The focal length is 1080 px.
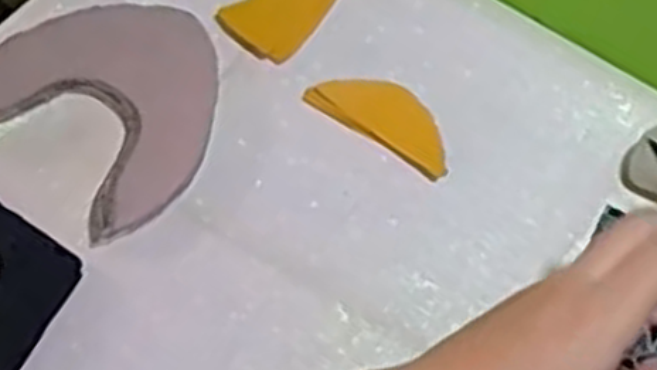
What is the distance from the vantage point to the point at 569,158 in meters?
0.748

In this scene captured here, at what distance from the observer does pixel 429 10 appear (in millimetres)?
813

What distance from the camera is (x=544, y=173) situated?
74.0cm

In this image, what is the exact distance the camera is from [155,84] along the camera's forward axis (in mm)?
766

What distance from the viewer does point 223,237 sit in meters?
0.715

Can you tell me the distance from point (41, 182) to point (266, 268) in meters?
0.163

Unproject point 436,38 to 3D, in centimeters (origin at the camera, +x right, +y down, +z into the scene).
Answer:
(7.9, -10.7, 80.3)

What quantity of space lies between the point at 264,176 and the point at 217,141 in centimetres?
4.2

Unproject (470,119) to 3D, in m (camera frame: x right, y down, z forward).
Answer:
(0.100, -0.046, 0.767)

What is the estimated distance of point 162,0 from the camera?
2.622 ft

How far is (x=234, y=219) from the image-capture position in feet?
2.371

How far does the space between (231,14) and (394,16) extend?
121mm

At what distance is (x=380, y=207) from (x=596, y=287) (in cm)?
35.0

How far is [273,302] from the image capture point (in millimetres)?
695

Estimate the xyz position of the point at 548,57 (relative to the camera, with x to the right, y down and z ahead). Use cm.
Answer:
(16.2, -9.4, 80.7)

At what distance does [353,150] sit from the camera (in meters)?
0.755

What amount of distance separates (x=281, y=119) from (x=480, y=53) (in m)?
0.157

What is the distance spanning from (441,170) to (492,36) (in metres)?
0.128
